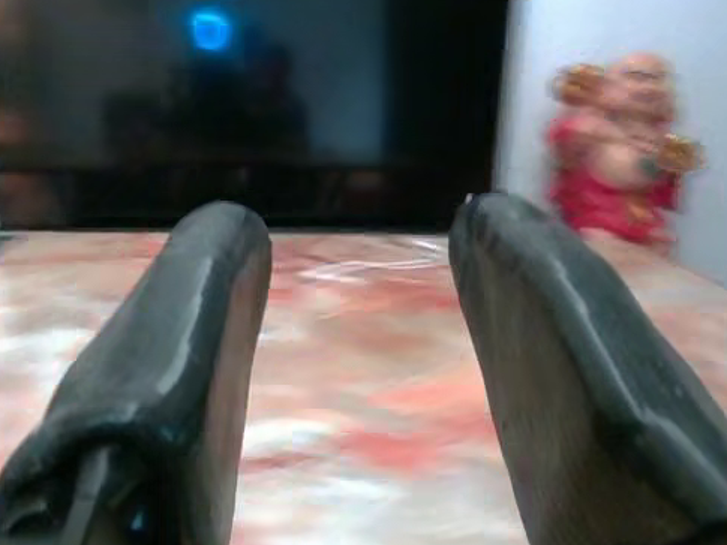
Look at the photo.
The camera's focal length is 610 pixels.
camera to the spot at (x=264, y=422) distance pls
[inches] 15.3 inches
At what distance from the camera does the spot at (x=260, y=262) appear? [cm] 8.8 centimetres
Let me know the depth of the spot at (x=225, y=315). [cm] 6.7 centimetres
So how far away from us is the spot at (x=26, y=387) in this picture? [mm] 432 millimetres
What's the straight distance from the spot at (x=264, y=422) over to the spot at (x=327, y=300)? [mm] 252 millimetres
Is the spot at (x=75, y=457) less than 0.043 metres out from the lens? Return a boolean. false
